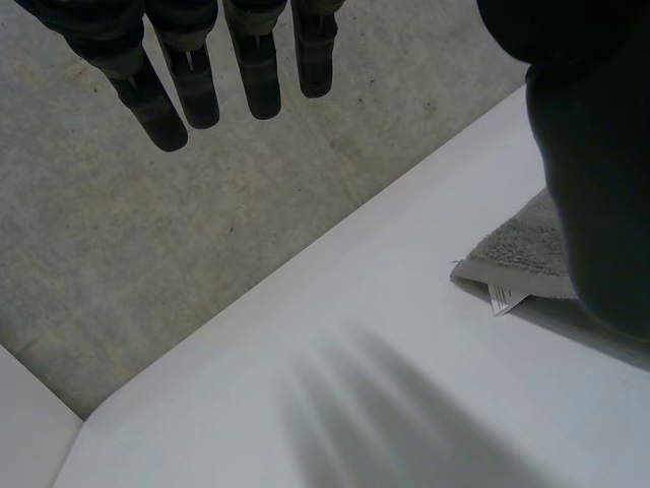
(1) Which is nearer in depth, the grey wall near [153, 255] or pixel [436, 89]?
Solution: the grey wall near [153, 255]
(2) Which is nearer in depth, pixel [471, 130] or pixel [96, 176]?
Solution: pixel [96, 176]
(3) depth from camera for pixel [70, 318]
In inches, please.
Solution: 23.6 inches
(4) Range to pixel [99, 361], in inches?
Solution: 24.3 inches
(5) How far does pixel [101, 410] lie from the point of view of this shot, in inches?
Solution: 23.3 inches
